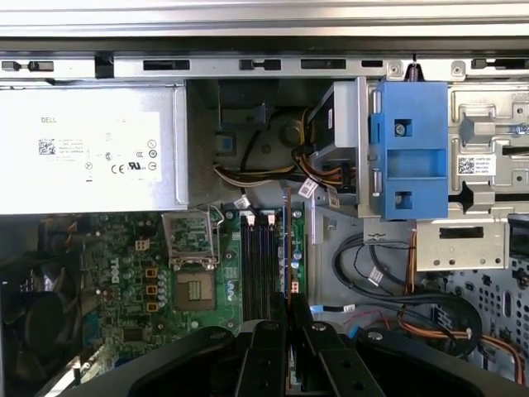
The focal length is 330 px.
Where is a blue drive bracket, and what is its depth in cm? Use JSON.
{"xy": [408, 132], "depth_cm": 19.7}
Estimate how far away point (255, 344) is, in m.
0.10
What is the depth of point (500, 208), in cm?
20.7
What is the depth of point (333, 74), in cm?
19.4
